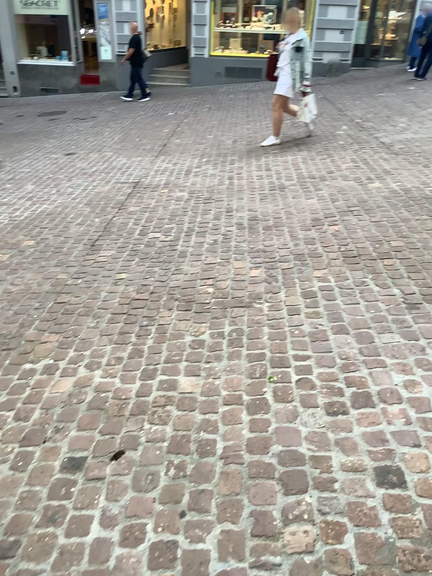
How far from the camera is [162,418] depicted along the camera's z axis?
6.70 ft

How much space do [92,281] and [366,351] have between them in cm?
190

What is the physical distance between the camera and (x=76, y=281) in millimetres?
3326

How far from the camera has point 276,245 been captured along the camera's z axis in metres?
3.55

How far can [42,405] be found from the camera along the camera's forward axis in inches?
86.2

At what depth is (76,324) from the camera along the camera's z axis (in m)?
2.82

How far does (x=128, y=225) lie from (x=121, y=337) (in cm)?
182

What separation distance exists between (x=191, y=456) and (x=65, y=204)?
3.70 metres

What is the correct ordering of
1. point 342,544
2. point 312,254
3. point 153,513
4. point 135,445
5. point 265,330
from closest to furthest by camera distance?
point 342,544
point 153,513
point 135,445
point 265,330
point 312,254

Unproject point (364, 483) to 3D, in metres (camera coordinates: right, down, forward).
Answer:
(0.51, 0.69, 1.64)

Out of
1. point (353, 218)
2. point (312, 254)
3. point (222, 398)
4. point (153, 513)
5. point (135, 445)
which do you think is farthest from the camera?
point (353, 218)

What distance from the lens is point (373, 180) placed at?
187 inches

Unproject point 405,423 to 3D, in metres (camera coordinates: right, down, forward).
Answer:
(0.74, 0.55, 1.87)

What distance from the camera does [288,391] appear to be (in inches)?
83.1

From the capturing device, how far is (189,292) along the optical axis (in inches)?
119

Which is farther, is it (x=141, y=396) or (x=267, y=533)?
(x=141, y=396)

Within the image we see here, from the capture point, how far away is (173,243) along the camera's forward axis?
379 centimetres

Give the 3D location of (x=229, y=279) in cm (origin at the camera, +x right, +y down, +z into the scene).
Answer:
(9, -2, 314)

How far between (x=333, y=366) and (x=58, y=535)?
1.32 meters

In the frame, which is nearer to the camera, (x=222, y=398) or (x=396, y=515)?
(x=396, y=515)

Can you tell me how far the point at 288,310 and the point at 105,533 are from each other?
1523 mm

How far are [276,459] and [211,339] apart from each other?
877 mm

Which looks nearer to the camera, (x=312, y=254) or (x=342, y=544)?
(x=342, y=544)
